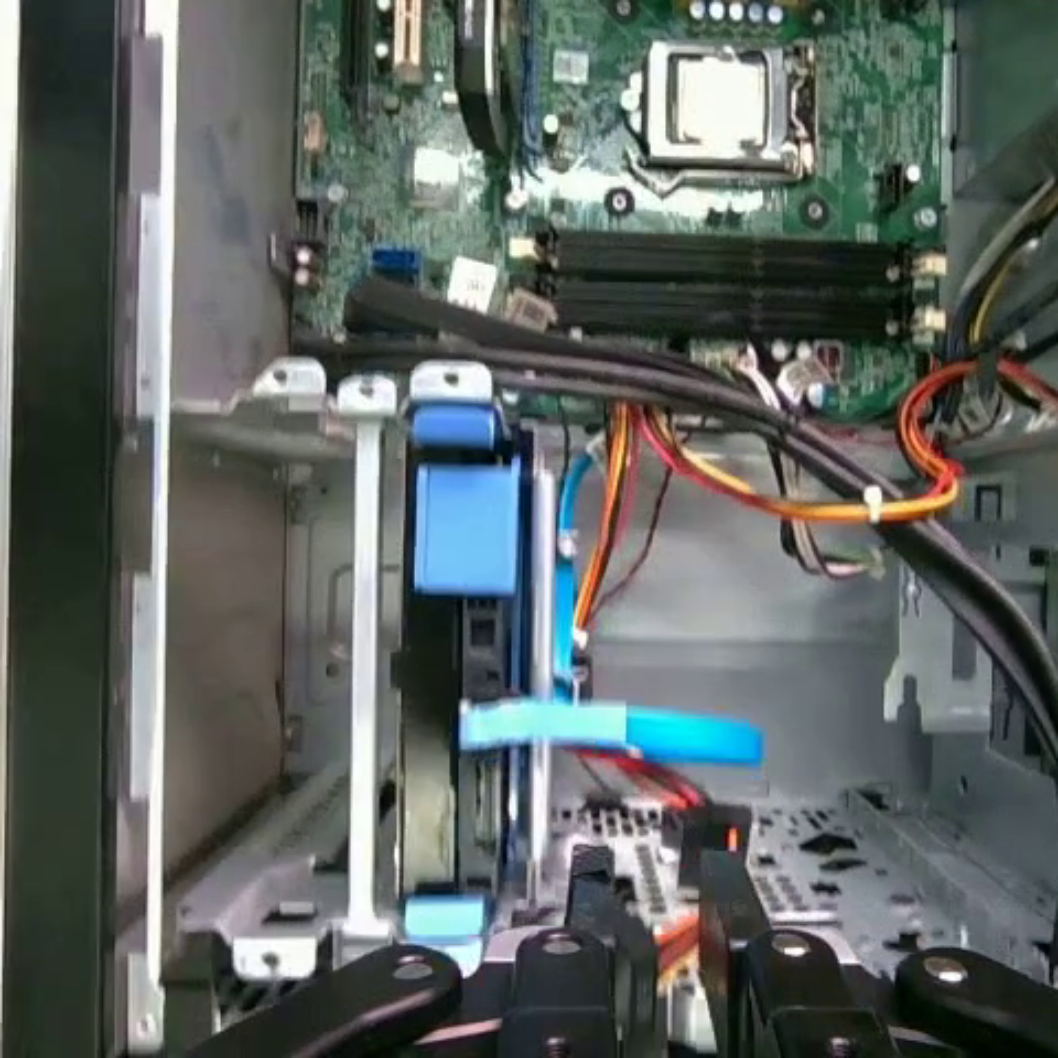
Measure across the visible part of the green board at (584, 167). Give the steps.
Physical size ~ 24.4 cm
Opposite edges: (298, 167), (940, 167)
Size in pixels = 940 - 298 = 642 px
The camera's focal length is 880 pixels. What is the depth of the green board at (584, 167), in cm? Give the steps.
Depth = focal length * physical size / size in pixels = 880 * 24.4 / 642 = 33.4 cm
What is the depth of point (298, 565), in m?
0.333
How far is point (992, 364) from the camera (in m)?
0.290
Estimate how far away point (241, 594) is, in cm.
28.5
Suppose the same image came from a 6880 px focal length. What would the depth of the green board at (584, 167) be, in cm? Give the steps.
Depth = focal length * physical size / size in pixels = 6880 * 24.4 / 642 = 261.5 cm
